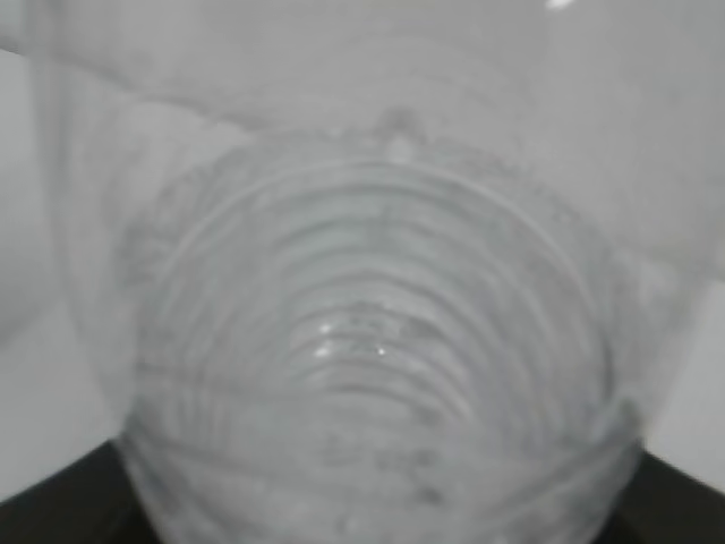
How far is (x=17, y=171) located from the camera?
46.8 centimetres

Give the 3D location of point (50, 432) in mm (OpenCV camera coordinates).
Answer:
(-162, 93, 290)

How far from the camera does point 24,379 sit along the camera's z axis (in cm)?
31.3

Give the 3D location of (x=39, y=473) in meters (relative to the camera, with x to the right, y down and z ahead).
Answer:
(-0.159, 0.108, 0.273)

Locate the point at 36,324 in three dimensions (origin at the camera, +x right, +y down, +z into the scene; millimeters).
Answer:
(-201, 45, 344)

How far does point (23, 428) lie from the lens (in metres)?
0.290

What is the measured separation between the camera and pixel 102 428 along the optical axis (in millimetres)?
293

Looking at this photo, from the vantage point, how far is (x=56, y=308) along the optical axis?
1.164 feet

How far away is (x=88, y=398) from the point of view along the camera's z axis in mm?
307

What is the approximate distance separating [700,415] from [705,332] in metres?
0.075

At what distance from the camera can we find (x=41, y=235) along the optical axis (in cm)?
40.9

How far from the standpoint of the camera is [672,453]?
0.306 m

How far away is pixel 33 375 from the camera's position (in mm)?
316
